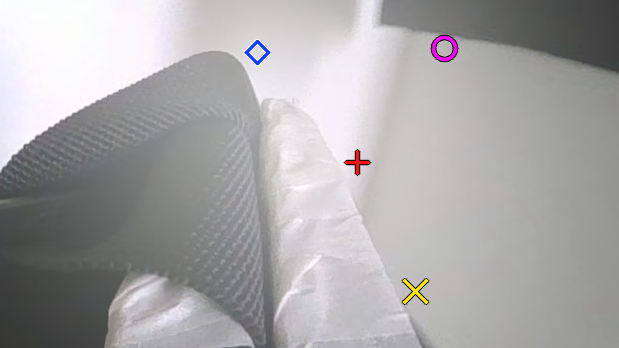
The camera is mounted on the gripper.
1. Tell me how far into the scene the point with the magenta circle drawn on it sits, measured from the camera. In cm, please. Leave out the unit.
68.0
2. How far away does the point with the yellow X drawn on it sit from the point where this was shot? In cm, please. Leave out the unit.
75.0
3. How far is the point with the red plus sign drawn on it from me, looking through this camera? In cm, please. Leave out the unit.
72.0
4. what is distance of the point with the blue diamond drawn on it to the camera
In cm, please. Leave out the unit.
59.9
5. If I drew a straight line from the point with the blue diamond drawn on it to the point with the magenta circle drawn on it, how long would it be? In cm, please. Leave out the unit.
18.8
